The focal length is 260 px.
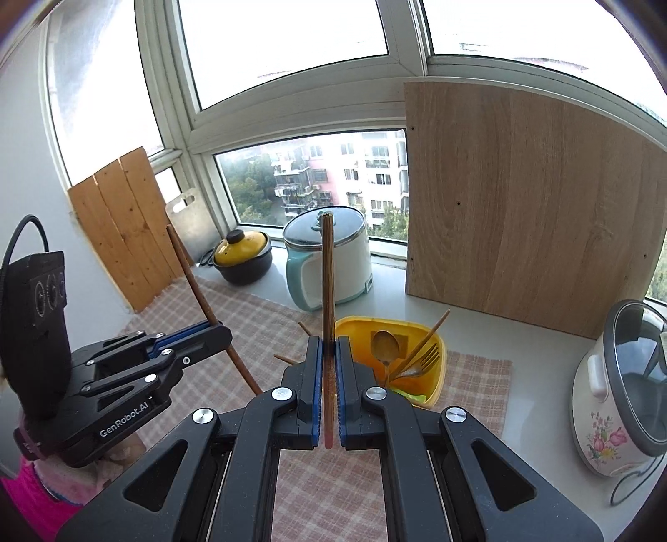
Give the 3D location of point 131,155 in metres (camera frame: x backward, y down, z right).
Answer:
(-0.510, -0.349, -0.565)

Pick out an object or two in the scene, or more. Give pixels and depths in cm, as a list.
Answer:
- counter (542, 358): 32.5 cm
- wooden board (529, 200): 29.8 cm

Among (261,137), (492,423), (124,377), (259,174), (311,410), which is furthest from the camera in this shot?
(259,174)

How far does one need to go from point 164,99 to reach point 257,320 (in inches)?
29.74

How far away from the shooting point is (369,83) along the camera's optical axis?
0.35 m

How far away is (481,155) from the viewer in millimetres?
311

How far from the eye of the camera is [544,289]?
342 mm

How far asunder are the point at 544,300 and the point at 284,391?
49.3 cm

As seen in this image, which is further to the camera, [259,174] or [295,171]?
[259,174]

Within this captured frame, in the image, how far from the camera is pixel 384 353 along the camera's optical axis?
29.2cm

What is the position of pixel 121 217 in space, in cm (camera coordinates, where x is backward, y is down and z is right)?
(-53.7, -16.9, -59.1)

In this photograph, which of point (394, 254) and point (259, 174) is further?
point (259, 174)

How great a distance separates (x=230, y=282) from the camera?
64.9cm

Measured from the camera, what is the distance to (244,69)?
0.46m

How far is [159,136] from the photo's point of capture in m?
0.63

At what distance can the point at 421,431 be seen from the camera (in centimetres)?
6.6

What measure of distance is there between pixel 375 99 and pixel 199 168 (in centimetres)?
62.4

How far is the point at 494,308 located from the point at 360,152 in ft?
1.43
